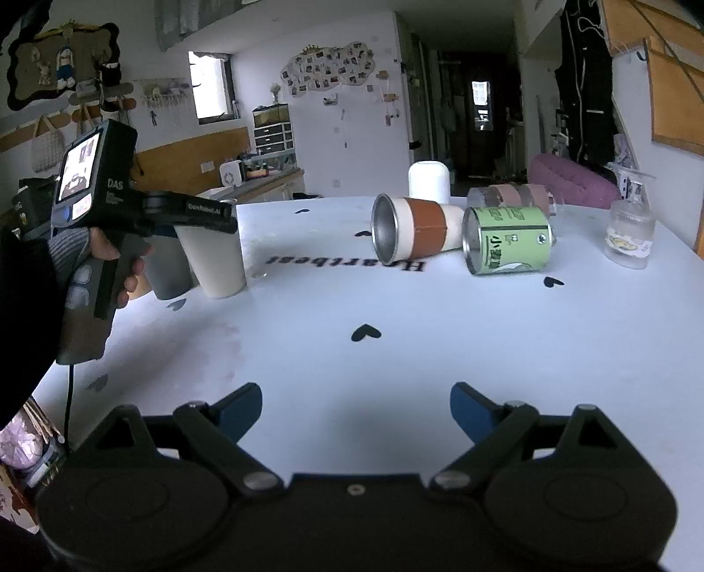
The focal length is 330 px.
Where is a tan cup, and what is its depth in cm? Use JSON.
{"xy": [409, 229], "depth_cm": 33.8}
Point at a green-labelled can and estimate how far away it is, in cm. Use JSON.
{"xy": [502, 239], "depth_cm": 29.1}
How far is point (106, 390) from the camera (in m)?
0.23
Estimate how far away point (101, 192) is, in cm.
16.0
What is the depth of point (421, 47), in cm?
283.2
